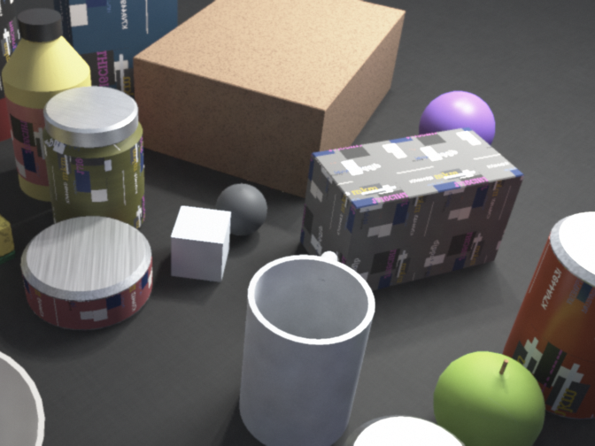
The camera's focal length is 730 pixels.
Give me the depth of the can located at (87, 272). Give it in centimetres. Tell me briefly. Estimated at 46.5 centimeters.
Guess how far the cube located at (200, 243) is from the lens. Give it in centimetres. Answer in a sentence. It's 50.2 centimeters away.
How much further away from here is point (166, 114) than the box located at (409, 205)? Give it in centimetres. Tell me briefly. Around 12.8 centimeters deeper.
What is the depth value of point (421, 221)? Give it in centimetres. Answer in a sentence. I'd estimate 50.6 centimeters.
